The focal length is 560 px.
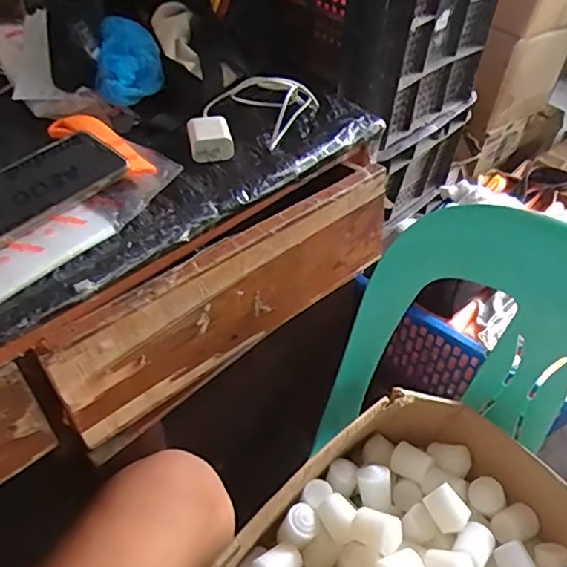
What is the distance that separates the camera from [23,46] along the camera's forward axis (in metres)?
0.733

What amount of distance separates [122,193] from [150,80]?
0.169 meters

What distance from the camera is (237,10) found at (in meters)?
0.728

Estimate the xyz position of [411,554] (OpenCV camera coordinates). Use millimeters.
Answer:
(131, 277, 564)

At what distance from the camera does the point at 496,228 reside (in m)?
0.562

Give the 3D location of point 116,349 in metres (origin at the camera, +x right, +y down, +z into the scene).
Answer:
(-0.148, 0.059, 0.503)

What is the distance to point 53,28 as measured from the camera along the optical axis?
656mm

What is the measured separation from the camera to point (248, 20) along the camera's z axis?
0.737m

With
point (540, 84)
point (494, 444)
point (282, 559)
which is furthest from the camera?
point (540, 84)

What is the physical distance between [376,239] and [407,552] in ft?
1.162

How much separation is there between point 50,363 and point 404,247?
360 mm

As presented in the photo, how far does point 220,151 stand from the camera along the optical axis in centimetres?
58.9

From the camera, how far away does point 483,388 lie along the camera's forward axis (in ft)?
2.209

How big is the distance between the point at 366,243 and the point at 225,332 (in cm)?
21.3

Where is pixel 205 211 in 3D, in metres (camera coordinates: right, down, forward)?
(-0.075, -0.069, 0.540)

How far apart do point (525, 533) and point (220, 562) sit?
34.0 centimetres

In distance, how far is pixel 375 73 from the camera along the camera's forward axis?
736 millimetres

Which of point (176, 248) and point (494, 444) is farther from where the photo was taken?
point (494, 444)

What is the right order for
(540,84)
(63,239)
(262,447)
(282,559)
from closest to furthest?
(63,239)
(282,559)
(262,447)
(540,84)

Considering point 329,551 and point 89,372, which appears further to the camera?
point 329,551

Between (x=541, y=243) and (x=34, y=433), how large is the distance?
0.509 meters

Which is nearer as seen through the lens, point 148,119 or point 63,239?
point 63,239

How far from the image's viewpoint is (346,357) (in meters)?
0.671
